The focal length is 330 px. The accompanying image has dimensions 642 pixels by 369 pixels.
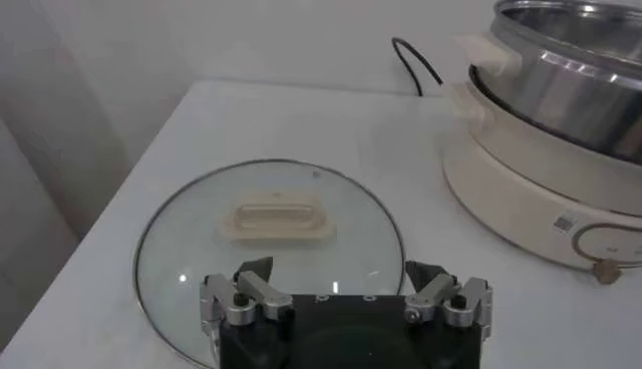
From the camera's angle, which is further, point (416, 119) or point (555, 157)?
point (416, 119)

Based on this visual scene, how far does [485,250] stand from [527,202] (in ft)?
0.24

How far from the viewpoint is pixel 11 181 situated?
56.5 cm

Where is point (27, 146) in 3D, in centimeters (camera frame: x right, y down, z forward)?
(-66.3, -8.8, 73.3)

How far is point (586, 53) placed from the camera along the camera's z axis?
26.9 centimetres

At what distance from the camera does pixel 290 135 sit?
53.0cm

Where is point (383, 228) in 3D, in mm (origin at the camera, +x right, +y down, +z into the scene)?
(72, 50, 393)

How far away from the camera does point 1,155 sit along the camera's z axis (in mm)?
542

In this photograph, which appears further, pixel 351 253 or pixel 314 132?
pixel 314 132

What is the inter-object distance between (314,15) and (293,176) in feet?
1.04

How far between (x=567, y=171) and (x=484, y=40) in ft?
0.52

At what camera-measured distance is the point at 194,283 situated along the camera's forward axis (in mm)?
317

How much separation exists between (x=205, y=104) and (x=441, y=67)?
0.45 metres

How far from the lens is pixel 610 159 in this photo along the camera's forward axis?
0.29 m

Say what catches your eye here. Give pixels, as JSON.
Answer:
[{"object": "glass lid", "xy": [269, 246]}]

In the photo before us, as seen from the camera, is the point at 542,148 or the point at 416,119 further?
the point at 416,119

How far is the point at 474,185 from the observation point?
0.41m

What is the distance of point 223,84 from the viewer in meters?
0.64
